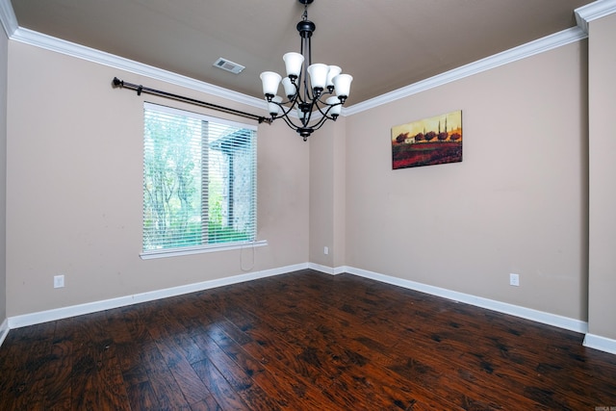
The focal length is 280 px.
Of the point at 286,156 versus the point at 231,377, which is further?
the point at 286,156

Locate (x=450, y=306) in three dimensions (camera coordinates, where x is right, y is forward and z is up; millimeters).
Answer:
(1574, 3129, -1113)

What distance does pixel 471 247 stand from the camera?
10.5 feet

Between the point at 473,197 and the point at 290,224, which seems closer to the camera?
the point at 473,197

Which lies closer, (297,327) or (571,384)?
(571,384)

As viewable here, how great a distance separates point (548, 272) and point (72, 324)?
447 cm

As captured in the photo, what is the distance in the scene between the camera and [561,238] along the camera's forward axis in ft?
8.56

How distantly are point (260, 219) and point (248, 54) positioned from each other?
224cm

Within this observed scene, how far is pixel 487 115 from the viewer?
120 inches

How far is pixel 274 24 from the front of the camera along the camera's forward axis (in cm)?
243

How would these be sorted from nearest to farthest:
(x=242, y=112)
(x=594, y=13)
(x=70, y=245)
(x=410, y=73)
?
(x=594, y=13), (x=70, y=245), (x=410, y=73), (x=242, y=112)

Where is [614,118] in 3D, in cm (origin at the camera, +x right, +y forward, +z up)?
(232, 215, 66)

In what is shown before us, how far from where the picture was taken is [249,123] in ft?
13.6

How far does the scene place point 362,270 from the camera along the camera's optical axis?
4.38 metres

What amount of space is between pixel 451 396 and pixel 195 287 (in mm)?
3016

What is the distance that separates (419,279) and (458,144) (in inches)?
68.1

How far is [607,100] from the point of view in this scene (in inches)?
86.3

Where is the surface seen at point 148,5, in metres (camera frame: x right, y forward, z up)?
(-1.24, 2.22, 1.56)

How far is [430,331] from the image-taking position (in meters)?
2.52

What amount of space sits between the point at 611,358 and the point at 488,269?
3.65ft

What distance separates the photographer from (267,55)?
2.92m

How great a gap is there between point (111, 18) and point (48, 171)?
152cm

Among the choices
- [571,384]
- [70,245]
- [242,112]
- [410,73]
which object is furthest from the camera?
[242,112]
